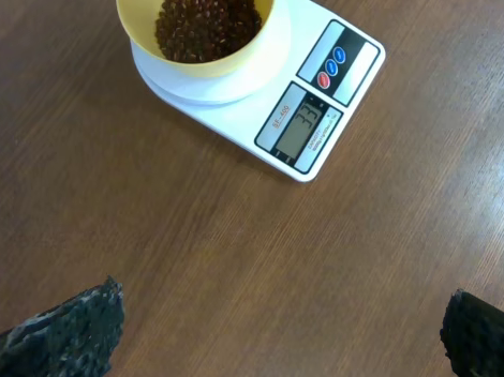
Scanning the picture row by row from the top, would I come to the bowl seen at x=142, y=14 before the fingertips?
yes
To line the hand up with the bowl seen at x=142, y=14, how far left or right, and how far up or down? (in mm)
119 millimeters left and 73 millimeters up
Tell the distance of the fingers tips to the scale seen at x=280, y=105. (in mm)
240 millimeters
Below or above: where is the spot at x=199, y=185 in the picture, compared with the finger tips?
above
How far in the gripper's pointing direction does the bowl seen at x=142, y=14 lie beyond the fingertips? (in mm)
241 millimeters
